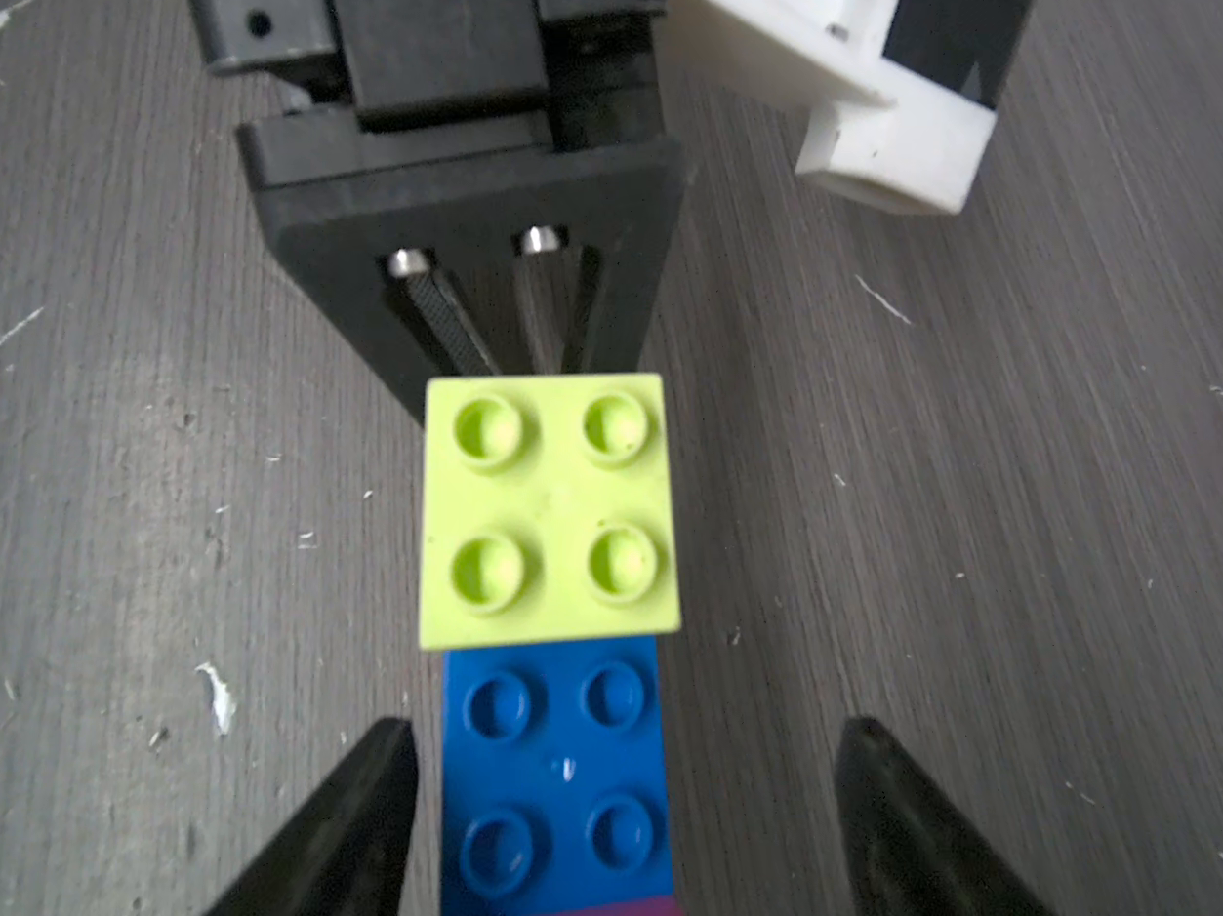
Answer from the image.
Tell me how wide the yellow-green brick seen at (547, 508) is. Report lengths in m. Around 0.032 meters.
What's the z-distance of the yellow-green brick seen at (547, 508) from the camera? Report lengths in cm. Around 8.5 centimeters.
